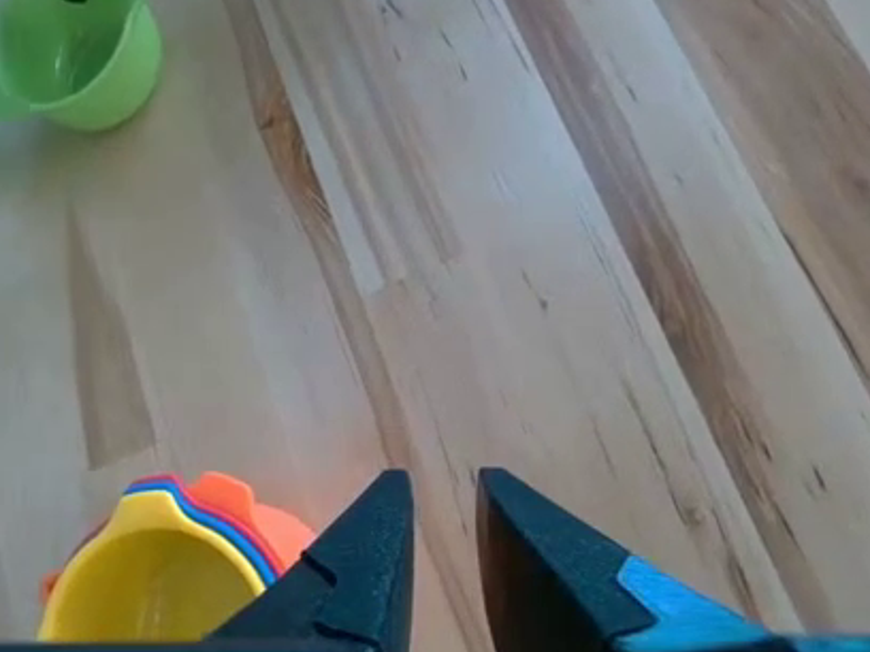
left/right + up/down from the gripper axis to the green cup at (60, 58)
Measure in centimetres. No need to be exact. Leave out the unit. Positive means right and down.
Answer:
(-15, -8)
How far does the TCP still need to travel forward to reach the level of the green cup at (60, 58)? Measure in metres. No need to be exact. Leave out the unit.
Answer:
0.23
